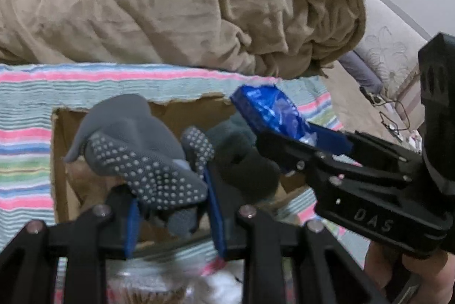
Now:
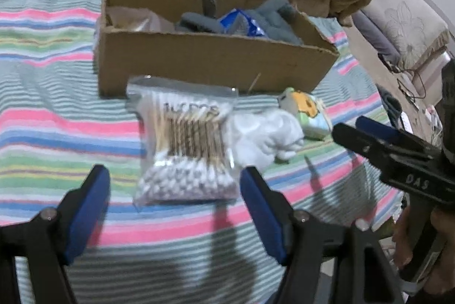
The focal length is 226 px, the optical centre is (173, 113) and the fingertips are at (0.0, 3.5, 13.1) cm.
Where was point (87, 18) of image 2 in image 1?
[44, 141]
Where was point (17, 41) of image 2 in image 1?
out of view
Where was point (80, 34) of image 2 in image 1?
[41, 163]
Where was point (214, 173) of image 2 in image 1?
out of view
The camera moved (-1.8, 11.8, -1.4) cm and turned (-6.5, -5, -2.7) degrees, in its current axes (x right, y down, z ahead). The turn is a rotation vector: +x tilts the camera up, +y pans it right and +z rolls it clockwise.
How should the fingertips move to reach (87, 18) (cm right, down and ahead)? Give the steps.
Same point in image 1: (44, 141)
Lens distortion: too large to triangulate
Estimated depth ≈ 25.2 cm
Right of the camera ≈ -10.8 cm
Down from the camera ≈ -11.9 cm
Offset = (right, down, depth) − fingertips = (-10.8, -11.9, 25.2) − (0.0, 3.5, 13.1) = (-10.8, -15.4, 12.1) cm
Between the fingers? no
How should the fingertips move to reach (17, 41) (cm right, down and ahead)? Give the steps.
Same point in image 1: out of view, so can't triangulate
Estimated depth ≈ 21.2 cm
Right of the camera ≈ -18.4 cm
Down from the camera ≈ -8.5 cm
Offset = (right, down, depth) − fingertips = (-18.4, -8.5, 21.2) − (0.0, 3.5, 13.1) = (-18.4, -12.0, 8.1) cm
Between the fingers? no
